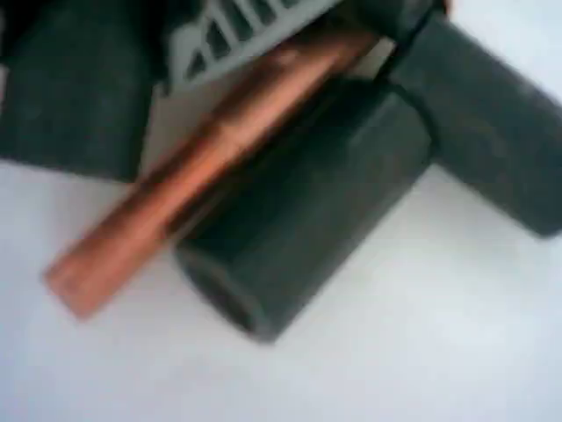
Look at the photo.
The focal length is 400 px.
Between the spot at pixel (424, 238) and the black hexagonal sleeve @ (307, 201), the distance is 7.0 cm.
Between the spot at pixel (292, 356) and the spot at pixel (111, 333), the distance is 7.7 cm.
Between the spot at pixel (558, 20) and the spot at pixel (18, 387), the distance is 26.2 cm.
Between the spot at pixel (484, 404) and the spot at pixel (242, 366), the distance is 10.1 cm.
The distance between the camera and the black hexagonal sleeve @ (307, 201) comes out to 10.5 cm.
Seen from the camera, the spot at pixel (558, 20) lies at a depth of 13.8 cm.
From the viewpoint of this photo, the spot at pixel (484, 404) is 16.4 cm away.
